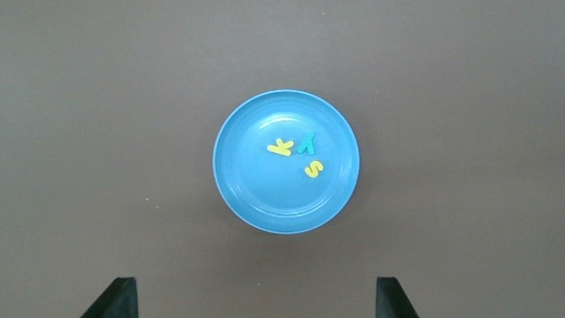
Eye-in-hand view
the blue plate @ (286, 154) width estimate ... 19.7cm
